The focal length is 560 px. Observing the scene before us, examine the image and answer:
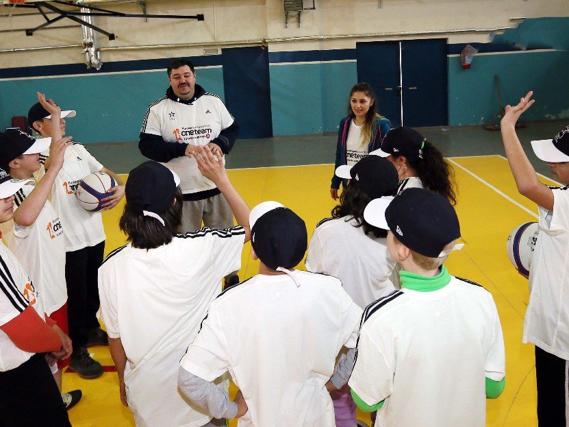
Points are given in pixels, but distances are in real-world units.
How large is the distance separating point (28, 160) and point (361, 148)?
2883 millimetres

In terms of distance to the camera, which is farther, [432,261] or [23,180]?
[23,180]

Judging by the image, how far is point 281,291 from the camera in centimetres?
212

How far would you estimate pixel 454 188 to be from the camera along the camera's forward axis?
842cm

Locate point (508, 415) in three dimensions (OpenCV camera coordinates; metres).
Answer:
(1.40, 1.26, 3.48)

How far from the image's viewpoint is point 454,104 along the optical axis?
15.1 meters

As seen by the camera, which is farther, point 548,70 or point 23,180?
point 548,70

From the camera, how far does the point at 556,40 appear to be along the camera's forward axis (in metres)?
14.6

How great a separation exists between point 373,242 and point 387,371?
103 centimetres

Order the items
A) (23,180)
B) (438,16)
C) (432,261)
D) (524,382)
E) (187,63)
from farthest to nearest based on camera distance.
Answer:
(438,16) → (187,63) → (524,382) → (23,180) → (432,261)

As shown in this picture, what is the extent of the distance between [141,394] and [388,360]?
4.01ft

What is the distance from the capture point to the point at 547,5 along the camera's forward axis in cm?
1436

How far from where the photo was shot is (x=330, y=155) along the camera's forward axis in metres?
12.0

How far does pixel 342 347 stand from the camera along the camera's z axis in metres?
2.49

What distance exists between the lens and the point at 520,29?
14.5 m

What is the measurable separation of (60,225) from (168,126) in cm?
167

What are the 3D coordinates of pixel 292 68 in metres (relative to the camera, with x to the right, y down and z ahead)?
(0.22, -3.82, 14.65)

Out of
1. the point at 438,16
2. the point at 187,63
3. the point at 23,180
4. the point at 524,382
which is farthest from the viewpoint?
the point at 438,16

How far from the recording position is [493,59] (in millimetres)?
14788

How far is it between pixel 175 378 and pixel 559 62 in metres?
15.2

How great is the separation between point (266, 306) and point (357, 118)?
11.5 feet

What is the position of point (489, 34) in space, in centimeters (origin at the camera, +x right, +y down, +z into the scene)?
(537, -467, 1461)

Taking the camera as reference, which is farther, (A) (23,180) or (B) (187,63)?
(B) (187,63)
